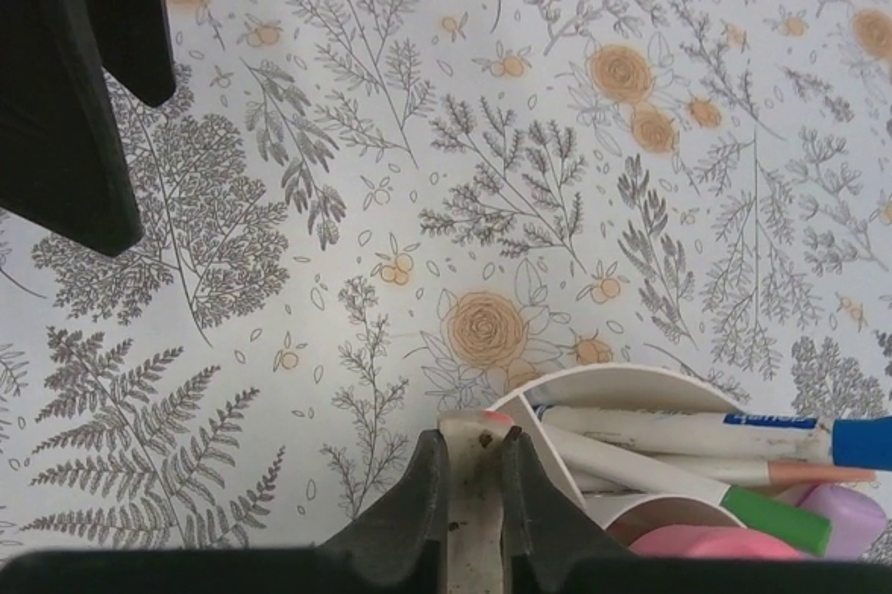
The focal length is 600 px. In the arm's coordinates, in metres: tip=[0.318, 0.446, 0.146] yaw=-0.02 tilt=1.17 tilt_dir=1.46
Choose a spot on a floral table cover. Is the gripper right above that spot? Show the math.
Floral table cover: at (419, 205)
Going straight down, the gripper lands at: (480, 446)
Gap right in the image ~ -0.008 m
Gap up in the image ~ 0.141 m
Image right, in the arm's axes = (cos(yaw), sin(yaw)) = (cos(-0.02), sin(-0.02)) = (1.000, -0.020)
Image up, in the arm's axes = (-sin(yaw), cos(yaw)) = (0.020, 1.000)
Move = gap right * image right + gap up * image up = -0.008 * (1.000, -0.020) + 0.141 * (0.020, 1.000) = (-0.005, 0.141) m
Goal = tip + move = (0.318, 0.446) + (-0.005, 0.141) = (0.313, 0.587) m
Length of the move = sqrt((-0.005)**2 + 0.141**2) = 0.141 m
Lined up (within 0.02 m)? 0.141 >= 0.02, so no
